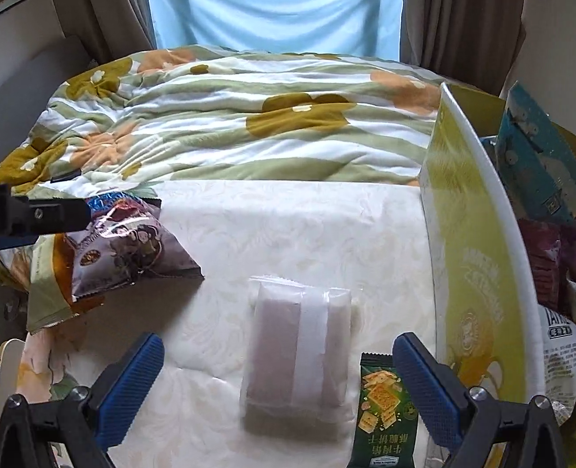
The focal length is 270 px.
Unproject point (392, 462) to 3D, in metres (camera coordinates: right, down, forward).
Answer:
(0.071, 0.146, 0.120)

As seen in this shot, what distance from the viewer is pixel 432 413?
67 millimetres

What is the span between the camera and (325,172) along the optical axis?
522 mm

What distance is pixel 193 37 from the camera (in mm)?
1054

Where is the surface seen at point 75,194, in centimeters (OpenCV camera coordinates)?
(-56.6, -12.2, 55.9)

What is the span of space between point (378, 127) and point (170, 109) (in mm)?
594

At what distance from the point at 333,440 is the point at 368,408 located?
0.109 feet

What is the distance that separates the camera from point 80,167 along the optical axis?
613 mm

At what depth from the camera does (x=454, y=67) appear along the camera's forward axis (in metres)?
0.891

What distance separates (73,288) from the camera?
0.436 feet

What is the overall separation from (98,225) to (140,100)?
33.18 inches

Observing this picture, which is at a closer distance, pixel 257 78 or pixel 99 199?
pixel 99 199

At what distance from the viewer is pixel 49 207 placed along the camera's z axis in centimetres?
9.6

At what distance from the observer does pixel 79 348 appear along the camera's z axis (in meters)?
0.182

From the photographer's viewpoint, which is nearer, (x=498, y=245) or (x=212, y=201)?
(x=498, y=245)

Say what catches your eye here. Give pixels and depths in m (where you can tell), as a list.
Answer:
- yellow box (471, 266): 0.136 m
- clear packet (299, 349)

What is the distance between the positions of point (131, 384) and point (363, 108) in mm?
714
